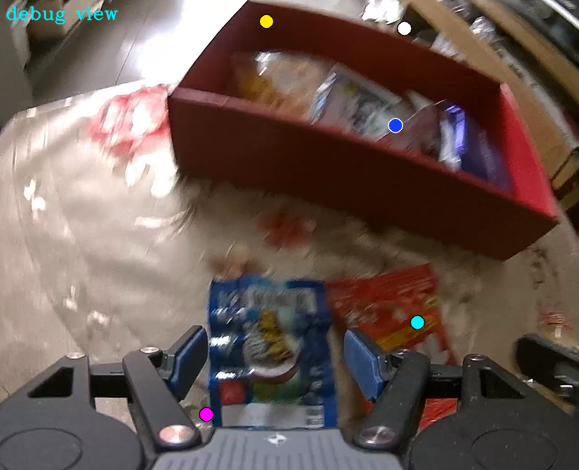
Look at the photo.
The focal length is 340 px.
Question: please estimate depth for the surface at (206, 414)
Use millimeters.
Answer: 155 mm

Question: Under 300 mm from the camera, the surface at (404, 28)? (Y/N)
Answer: N

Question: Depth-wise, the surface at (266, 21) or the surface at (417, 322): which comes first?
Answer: the surface at (417, 322)

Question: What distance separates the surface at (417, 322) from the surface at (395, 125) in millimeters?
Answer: 137 mm

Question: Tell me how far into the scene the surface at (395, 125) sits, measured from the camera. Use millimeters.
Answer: 228 mm

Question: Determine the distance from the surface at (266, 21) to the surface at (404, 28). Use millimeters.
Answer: 717 mm

